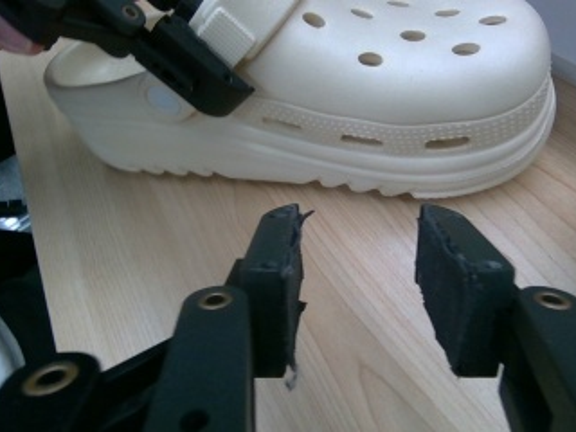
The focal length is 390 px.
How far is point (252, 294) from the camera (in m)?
0.07
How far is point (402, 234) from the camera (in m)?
0.19
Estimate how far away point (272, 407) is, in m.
0.17
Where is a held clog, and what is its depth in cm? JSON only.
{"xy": [380, 99], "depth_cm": 15.8}
